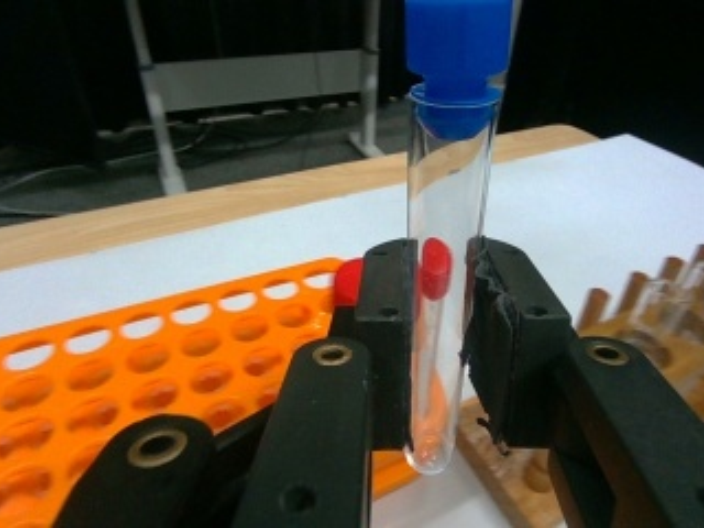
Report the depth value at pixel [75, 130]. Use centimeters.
I'd estimate 148 cm.
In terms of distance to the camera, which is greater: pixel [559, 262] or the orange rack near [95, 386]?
Pixel [559, 262] is farther.
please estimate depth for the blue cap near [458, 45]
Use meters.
Roughly 0.06 m from the viewpoint.
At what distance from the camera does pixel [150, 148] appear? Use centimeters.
The depth is 192 cm.
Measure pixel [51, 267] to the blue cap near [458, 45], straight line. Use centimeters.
Straight line: 36 cm.
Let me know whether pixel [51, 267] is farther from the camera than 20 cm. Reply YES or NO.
YES
